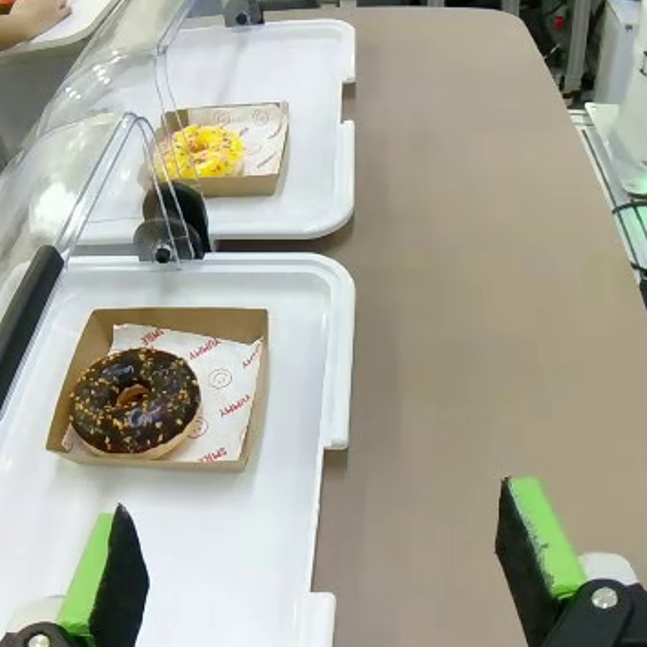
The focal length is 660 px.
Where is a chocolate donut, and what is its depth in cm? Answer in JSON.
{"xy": [136, 399], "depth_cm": 45.2}
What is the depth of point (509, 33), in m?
0.848
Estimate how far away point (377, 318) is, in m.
0.520
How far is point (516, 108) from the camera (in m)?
0.708
